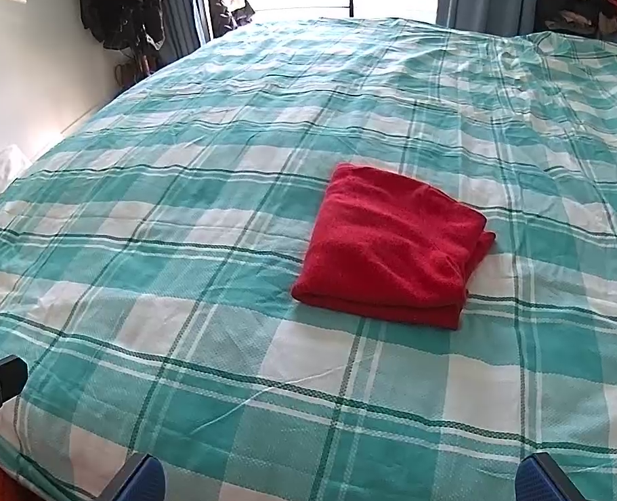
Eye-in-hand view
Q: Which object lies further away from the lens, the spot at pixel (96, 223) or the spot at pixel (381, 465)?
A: the spot at pixel (96, 223)
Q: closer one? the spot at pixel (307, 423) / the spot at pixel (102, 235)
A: the spot at pixel (307, 423)
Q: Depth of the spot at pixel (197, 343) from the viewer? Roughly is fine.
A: 16 in
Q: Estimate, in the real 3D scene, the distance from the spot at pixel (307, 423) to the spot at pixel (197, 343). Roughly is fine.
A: 6 in
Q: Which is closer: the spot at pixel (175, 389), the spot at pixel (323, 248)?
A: the spot at pixel (175, 389)
